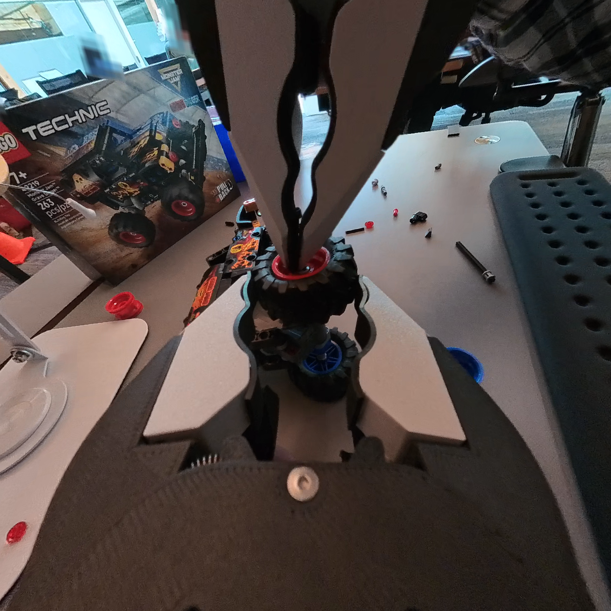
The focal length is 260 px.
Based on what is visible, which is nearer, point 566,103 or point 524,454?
point 524,454

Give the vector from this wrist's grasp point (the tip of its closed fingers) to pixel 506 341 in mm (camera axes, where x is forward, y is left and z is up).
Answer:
(40, -150, -43)

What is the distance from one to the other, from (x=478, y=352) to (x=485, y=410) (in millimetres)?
149

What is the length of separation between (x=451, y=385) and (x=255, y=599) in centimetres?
6.4

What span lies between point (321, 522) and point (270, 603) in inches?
0.47

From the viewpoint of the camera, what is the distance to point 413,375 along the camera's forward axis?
0.076 metres

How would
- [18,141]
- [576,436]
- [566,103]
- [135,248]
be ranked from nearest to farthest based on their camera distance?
[576,436] < [18,141] < [135,248] < [566,103]

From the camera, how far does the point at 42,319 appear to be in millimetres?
339

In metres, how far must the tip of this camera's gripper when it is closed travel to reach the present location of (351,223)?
0.216

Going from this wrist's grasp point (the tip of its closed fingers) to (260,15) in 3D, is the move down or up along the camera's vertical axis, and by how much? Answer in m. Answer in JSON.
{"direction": "up", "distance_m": 0.071}

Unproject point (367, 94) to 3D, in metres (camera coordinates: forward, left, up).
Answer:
(0.084, -0.020, 0.069)

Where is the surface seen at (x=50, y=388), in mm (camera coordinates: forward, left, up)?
(244, 243, -79)

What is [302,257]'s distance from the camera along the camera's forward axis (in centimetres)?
12.5

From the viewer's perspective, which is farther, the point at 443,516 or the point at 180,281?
the point at 180,281

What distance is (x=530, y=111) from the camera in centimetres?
202.5

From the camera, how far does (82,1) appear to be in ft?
14.664

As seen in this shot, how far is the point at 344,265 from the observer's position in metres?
0.123

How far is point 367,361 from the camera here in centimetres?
8.1

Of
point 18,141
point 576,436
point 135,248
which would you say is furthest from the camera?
point 135,248

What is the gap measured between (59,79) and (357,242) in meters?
3.431

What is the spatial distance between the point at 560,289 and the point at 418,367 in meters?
0.193

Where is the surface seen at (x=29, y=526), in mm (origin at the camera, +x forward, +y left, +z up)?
(171, 185, -148)

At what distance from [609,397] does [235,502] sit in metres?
0.202

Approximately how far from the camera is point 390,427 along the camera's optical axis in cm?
6.4

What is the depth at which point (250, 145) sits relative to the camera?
9.7cm

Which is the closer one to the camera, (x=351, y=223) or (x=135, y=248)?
(x=351, y=223)

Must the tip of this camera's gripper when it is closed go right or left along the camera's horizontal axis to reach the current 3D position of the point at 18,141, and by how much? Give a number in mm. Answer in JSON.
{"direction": "left", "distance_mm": 278}
